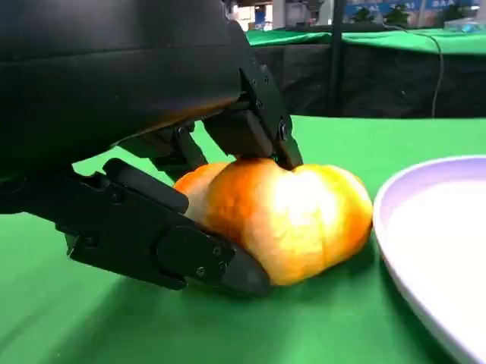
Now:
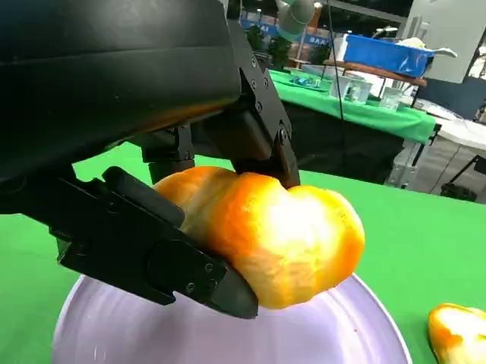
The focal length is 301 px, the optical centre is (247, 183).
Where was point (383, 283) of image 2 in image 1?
out of view
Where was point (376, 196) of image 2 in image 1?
out of view
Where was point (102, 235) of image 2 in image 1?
on the gripper
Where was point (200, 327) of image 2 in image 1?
out of view
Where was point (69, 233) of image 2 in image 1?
on the gripper
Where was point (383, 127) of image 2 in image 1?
out of view
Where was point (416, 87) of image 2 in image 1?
out of view
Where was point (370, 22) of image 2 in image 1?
out of view
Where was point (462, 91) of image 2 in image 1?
out of view
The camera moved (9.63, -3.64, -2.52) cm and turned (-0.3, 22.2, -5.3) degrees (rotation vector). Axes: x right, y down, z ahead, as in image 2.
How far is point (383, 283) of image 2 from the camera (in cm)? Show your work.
Match in image 1: out of view, so can't triangulate
Depth ≈ 26.0 cm
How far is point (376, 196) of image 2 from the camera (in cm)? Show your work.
Match in image 1: out of view, so can't triangulate
Depth ≈ 44.6 cm
